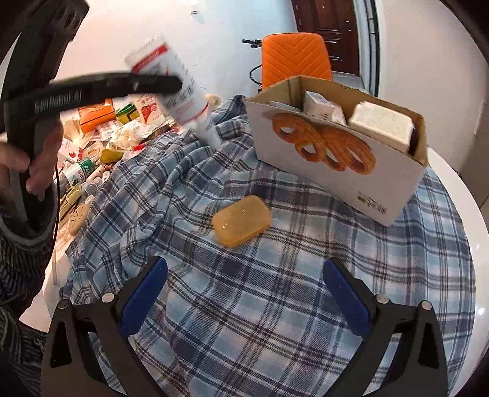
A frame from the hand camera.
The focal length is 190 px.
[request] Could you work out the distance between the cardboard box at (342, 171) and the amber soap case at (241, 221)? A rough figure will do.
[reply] It comes to 5 inches.
